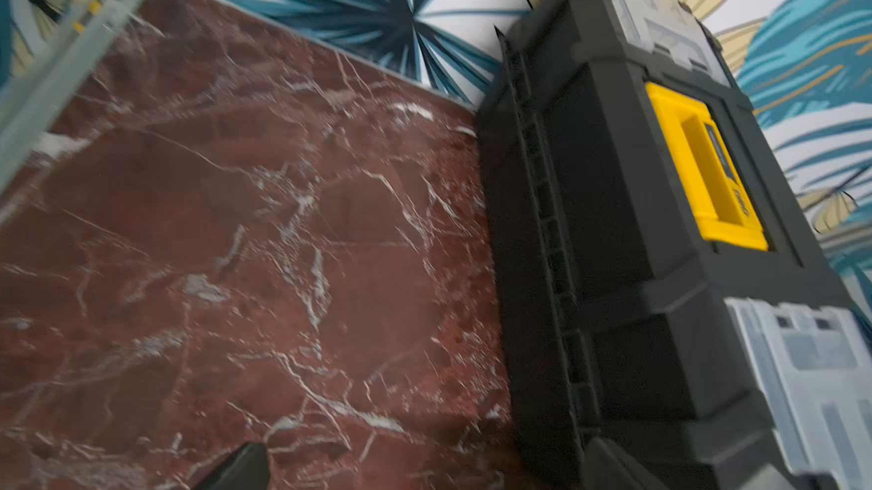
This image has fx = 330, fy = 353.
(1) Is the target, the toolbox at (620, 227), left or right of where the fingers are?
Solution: Right.
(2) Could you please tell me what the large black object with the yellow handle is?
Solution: It is a toolbox.
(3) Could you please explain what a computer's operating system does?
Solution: It manages the computer's hardware and lets other programs run.
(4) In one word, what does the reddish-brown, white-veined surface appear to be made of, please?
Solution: Marble
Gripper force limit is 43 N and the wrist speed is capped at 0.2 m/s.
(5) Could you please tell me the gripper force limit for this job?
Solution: 43 N
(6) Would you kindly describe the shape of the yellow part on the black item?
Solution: Roughly rectangular
